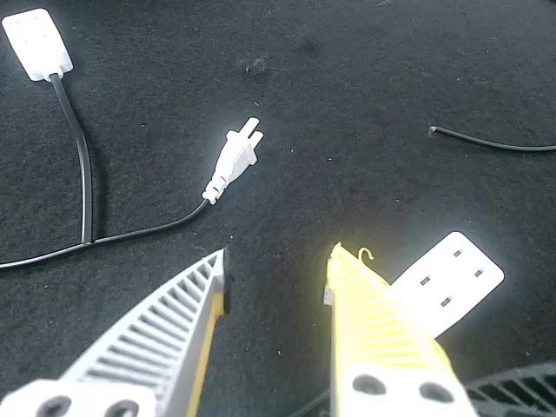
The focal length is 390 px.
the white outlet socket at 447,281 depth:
0.176 meters.
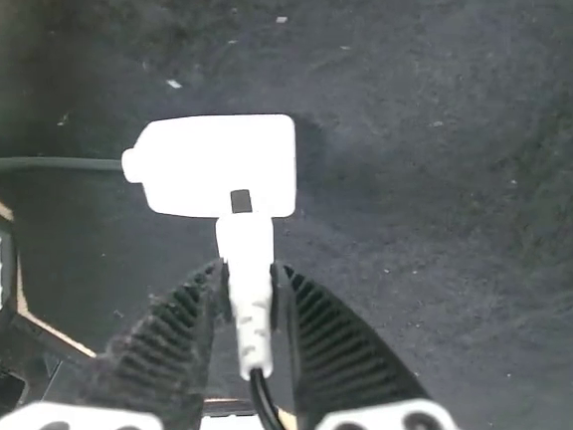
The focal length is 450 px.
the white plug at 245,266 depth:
0.131 meters.
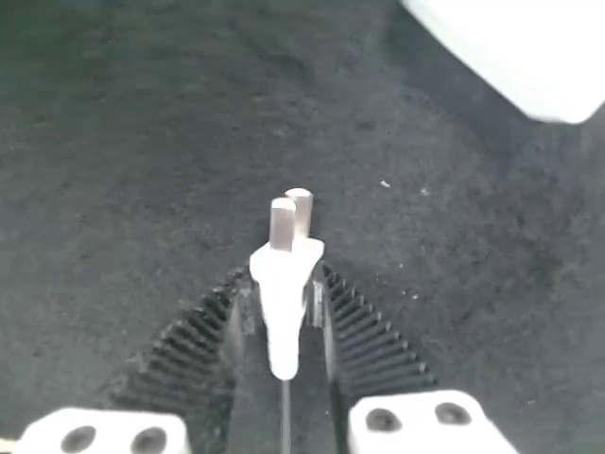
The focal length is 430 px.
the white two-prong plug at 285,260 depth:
0.118 meters.
